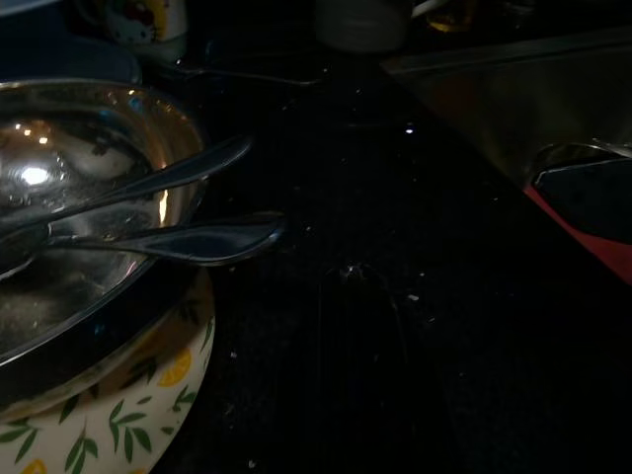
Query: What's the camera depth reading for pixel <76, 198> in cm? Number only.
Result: 17.0
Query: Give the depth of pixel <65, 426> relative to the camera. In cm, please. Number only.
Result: 14.9
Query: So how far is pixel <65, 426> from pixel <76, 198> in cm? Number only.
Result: 8.9
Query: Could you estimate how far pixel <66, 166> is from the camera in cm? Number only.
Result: 18.7
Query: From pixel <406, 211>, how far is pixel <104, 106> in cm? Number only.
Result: 17.1
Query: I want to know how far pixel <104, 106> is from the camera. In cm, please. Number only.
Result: 18.6
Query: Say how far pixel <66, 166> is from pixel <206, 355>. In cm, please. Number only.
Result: 10.8
